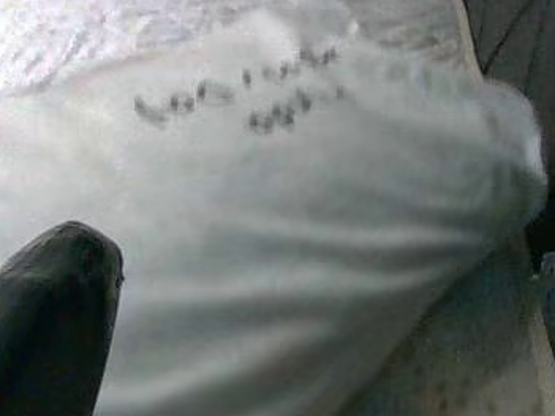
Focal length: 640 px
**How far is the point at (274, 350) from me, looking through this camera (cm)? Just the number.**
30

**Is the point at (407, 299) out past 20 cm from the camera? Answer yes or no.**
yes

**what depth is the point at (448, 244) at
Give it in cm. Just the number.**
39

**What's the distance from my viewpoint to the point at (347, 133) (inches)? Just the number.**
15

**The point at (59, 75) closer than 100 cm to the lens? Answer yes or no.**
yes

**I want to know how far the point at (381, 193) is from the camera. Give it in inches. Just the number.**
14

